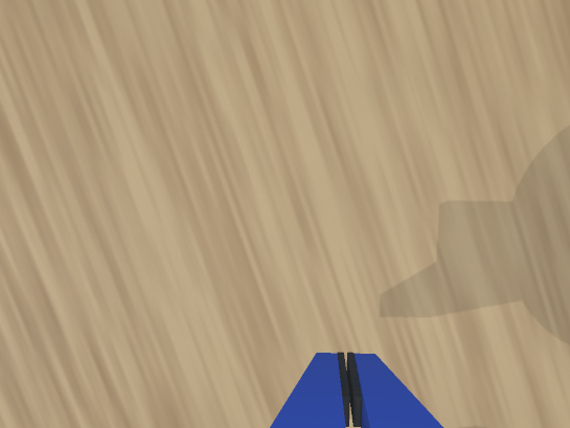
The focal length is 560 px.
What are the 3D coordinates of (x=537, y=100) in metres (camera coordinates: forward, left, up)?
(0.199, -0.091, 0.041)

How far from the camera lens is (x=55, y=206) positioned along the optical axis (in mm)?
211

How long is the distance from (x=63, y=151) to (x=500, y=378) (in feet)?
0.601

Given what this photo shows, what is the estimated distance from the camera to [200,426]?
216 millimetres

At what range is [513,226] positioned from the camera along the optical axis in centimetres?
20.3

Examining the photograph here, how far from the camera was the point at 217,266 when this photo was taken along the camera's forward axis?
0.210 meters

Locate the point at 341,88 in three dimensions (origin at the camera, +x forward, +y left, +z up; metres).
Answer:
(0.202, -0.020, 0.045)

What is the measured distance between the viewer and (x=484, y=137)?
0.660 ft

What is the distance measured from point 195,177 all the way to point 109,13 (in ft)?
0.212

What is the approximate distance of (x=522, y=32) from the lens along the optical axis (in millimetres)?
197

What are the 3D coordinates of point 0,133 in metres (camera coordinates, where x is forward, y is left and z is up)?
(0.210, 0.102, 0.029)

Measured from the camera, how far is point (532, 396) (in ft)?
0.685

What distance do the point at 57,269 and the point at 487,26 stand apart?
180 mm

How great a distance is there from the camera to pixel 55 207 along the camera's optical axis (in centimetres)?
21.1

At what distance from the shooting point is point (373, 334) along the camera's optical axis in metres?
0.210
